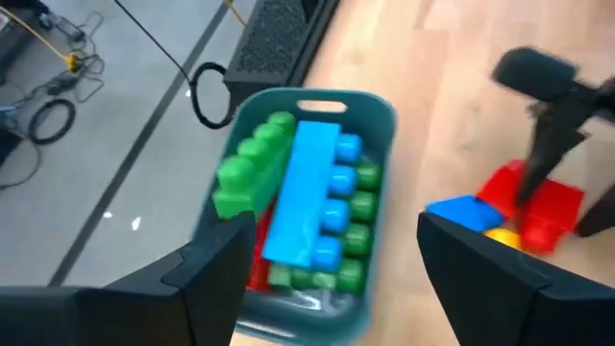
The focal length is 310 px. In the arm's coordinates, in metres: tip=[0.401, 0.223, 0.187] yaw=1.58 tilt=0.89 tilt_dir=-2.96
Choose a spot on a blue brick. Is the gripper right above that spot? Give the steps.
Blue brick: at (468, 211)
Spot straight below the gripper: (363, 293)
Offset right in the picture ≈ 0.088 m
Offset up in the picture ≈ 0.061 m
Picture right, in the arm's axes = (cos(yaw), sin(yaw)) = (cos(1.58), sin(1.58)) = (-0.009, 1.000)
Picture up, in the arm's axes = (-sin(yaw), cos(yaw)) = (-1.000, -0.009)
Move = offset right × picture right + offset up × picture up = 0.088 × (-0.009, 1.000) + 0.061 × (-1.000, -0.009) = (-0.062, 0.087) m
Goal = tip + move = (0.401, 0.223) + (-0.062, 0.087) = (0.339, 0.310) m
Distance to move = √((-0.062)² + 0.087²) = 0.107 m
Lined up (within 0.02 m)? 0.107 ≥ 0.02, so no
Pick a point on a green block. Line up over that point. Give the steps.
Green block: at (251, 171)
Spot straight below the gripper: (363, 293)
Offset right in the picture ≈ -0.074 m
Offset up in the picture ≈ 0.082 m
Picture right, in the arm's axes = (cos(yaw), sin(yaw)) = (cos(1.58), sin(1.58)) = (-0.009, 1.000)
Picture up, in the arm's axes = (-sin(yaw), cos(yaw)) = (-1.000, -0.009)
Move = offset right × picture right + offset up × picture up = -0.074 × (-0.009, 1.000) + 0.082 × (-1.000, -0.009) = (-0.081, -0.075) m
Goal = tip + move = (0.401, 0.223) + (-0.081, -0.075) = (0.320, 0.148) m
Distance to move = √((-0.081)² + (-0.075)²) = 0.110 m
Already lined up (within 0.02 m)? 0.110 ≥ 0.02, so no
